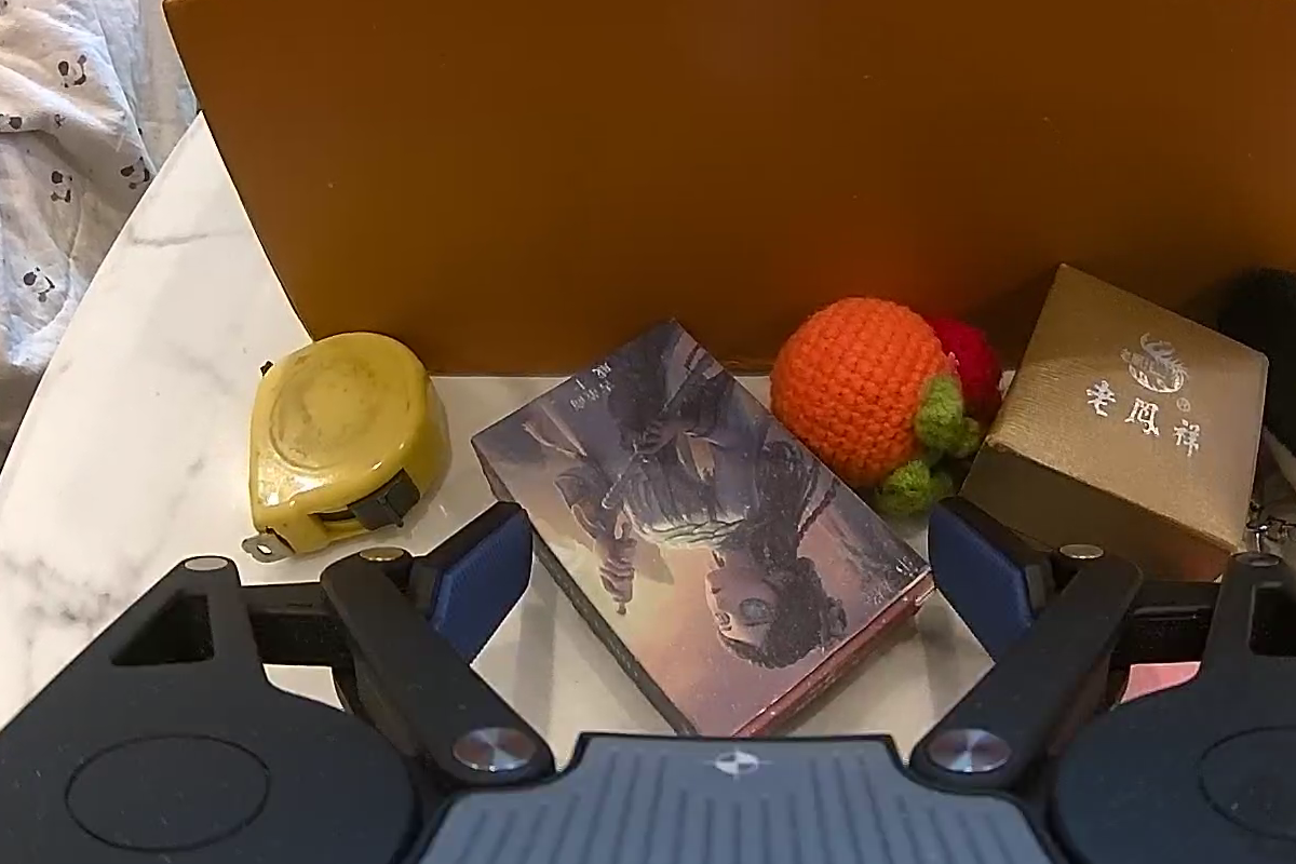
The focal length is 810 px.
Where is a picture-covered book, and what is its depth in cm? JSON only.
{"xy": [698, 509], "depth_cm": 16.0}
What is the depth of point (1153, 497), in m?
0.138
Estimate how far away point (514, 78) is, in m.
0.143
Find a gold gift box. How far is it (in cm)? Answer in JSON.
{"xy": [1124, 433], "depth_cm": 14.7}
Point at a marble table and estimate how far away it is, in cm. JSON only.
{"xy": [136, 358], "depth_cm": 21.3}
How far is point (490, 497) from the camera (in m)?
0.186
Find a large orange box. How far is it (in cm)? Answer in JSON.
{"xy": [794, 120], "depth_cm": 15.1}
